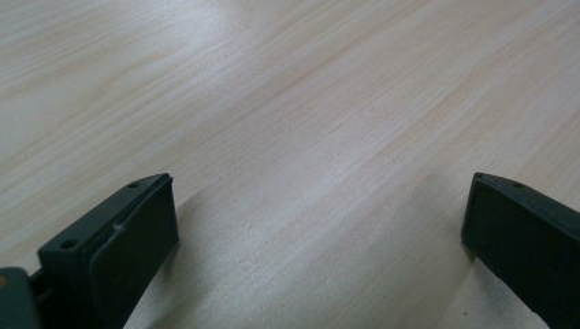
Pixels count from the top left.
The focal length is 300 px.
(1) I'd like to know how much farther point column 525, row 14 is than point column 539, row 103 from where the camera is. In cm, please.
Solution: Point column 525, row 14 is more remote from the camera than point column 539, row 103 by 2.4 centimetres.
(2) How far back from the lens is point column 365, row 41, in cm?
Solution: The picture puts point column 365, row 41 at a depth of 14.1 centimetres.
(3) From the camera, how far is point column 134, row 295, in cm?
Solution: The range from the camera to point column 134, row 295 is 6.9 centimetres.
